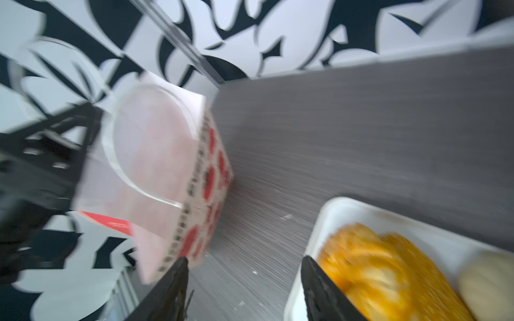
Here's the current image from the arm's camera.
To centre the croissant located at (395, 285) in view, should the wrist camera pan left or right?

right

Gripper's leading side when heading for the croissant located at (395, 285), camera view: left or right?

right

